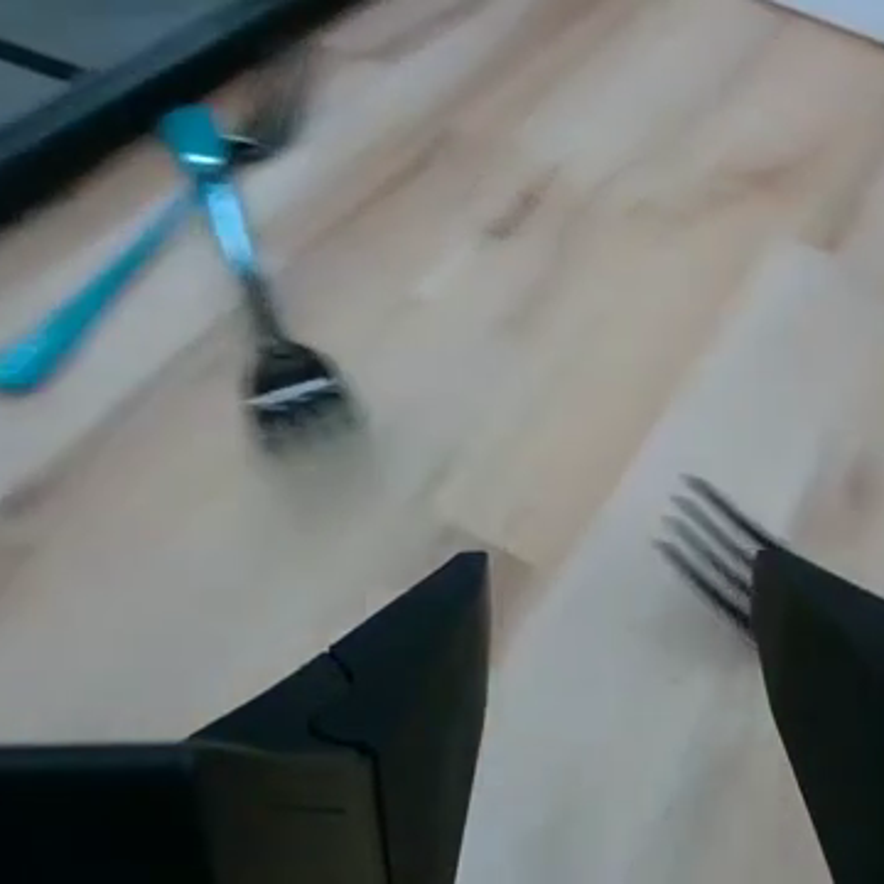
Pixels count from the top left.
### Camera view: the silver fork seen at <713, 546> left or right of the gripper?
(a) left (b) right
b

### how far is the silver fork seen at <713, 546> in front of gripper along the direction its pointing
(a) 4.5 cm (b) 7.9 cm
b

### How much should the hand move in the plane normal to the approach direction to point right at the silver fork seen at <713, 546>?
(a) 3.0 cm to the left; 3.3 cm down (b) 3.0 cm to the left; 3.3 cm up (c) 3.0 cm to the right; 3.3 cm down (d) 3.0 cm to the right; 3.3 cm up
c

